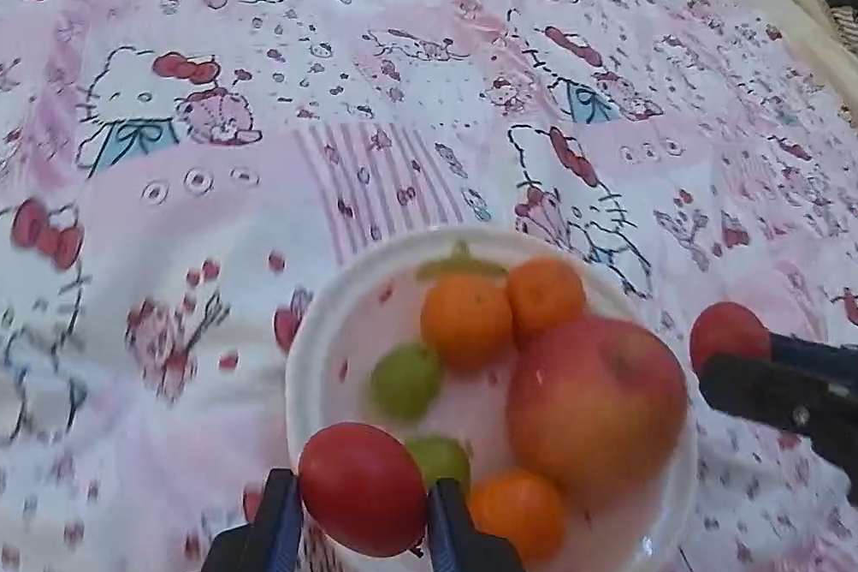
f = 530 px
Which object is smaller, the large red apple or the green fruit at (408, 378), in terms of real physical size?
The green fruit.
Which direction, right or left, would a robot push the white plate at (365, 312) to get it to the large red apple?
Right.
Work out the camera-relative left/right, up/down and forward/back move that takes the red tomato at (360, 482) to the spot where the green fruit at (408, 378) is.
2.0 cm right / 2.0 cm up / 9.9 cm forward.
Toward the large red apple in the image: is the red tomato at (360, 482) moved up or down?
Up.
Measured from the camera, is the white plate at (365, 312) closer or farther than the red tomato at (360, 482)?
Farther.
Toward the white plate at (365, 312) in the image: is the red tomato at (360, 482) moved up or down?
Up.
